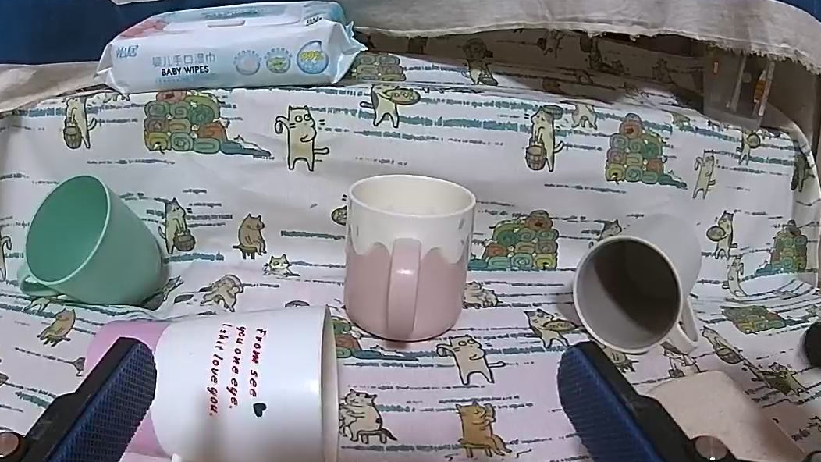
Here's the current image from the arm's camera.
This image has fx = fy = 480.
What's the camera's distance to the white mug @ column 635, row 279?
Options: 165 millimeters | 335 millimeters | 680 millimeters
335 millimeters
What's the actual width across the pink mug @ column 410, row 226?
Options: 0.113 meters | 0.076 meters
0.076 meters
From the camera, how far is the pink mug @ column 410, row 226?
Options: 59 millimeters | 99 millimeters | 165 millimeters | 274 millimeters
274 millimeters
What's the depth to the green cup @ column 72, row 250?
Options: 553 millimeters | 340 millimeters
340 millimeters
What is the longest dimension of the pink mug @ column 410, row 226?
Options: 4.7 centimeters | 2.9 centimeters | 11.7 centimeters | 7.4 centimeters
11.7 centimeters
